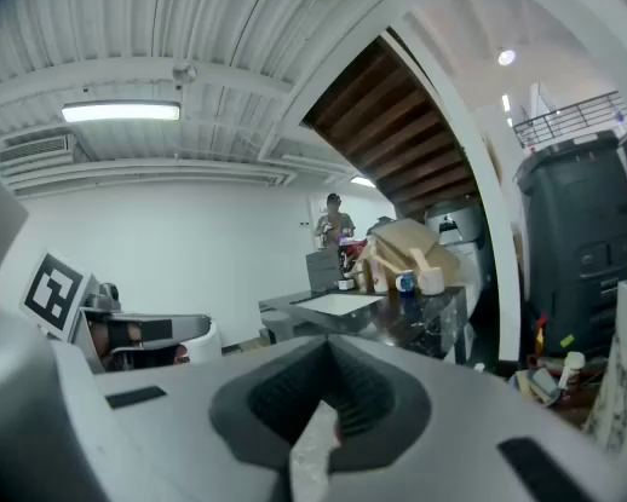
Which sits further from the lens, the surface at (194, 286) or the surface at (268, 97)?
The surface at (194, 286).
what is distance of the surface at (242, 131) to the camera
207 cm.
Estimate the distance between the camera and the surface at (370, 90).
143 cm.
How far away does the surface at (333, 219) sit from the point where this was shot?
239 cm.
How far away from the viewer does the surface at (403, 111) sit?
143 cm.
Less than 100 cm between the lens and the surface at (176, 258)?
Nope.
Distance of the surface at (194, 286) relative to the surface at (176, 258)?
45 cm.
